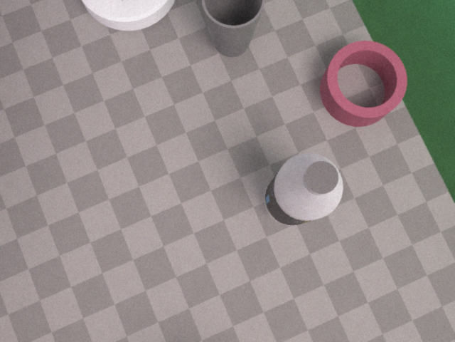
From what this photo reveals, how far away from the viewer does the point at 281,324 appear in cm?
61.9

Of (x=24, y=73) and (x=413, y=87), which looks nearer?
(x=24, y=73)

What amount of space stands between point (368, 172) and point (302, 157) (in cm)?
19.3

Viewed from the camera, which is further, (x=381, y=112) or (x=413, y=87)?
(x=413, y=87)

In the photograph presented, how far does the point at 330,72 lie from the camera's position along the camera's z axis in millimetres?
621

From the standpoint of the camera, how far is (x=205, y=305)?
62.2 cm

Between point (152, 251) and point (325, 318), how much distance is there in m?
0.237

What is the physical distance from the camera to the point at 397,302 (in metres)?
0.625

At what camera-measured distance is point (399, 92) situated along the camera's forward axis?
61.8 cm

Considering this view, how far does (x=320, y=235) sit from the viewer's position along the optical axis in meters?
0.637

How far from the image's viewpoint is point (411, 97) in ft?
3.357

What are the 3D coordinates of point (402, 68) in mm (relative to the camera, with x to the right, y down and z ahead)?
(222, -130, 623)

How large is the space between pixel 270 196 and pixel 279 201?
0.191 ft

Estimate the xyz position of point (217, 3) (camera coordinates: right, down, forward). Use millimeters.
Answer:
(-13, -211, 620)

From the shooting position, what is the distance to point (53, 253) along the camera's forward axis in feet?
2.067

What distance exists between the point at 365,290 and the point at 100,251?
1.130ft

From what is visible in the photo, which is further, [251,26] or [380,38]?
[380,38]
